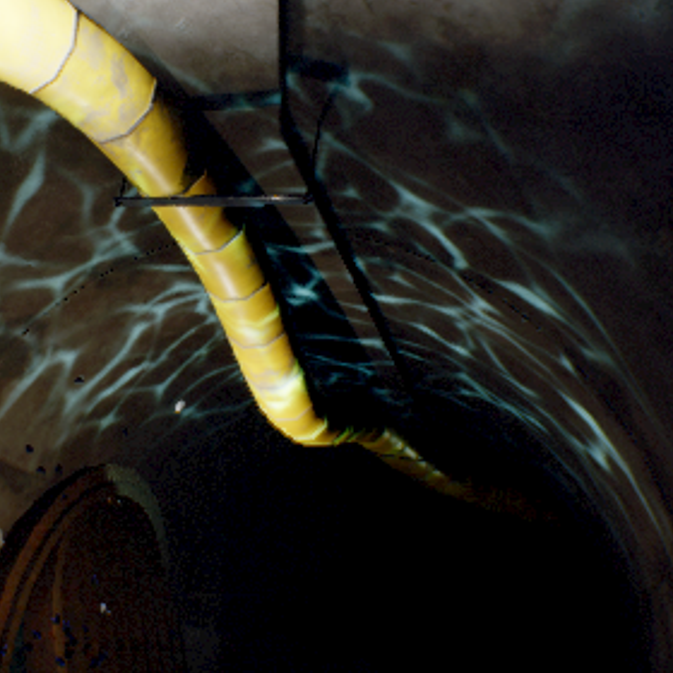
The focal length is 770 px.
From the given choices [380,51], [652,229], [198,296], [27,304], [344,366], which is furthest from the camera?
[344,366]

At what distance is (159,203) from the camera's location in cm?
375

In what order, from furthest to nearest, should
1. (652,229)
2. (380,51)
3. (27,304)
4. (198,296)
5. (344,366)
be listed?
(344,366)
(198,296)
(27,304)
(380,51)
(652,229)

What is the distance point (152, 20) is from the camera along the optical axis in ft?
9.83

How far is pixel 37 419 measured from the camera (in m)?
5.79

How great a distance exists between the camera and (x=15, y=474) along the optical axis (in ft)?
19.0

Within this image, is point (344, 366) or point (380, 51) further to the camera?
point (344, 366)

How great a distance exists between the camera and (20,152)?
3.94 m

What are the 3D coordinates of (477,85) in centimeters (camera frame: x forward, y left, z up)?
(298, -49, 95)

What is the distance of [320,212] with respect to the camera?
14.6 feet

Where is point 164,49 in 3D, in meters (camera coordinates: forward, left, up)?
(3.16, 0.75, 1.25)

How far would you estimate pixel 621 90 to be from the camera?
2541mm

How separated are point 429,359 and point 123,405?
2.63m

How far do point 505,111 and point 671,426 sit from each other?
4.54 ft

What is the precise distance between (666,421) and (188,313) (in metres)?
3.66

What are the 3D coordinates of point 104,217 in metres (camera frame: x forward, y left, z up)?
(4.66, 1.49, 0.76)

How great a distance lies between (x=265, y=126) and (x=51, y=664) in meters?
4.31

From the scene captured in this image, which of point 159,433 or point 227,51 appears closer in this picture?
point 227,51

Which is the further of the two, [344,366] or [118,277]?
[344,366]

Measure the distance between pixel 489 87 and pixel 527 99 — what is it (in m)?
0.16

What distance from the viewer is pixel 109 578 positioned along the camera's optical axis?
685 cm

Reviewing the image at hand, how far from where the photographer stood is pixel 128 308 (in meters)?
5.66

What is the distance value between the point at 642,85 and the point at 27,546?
5.27 meters
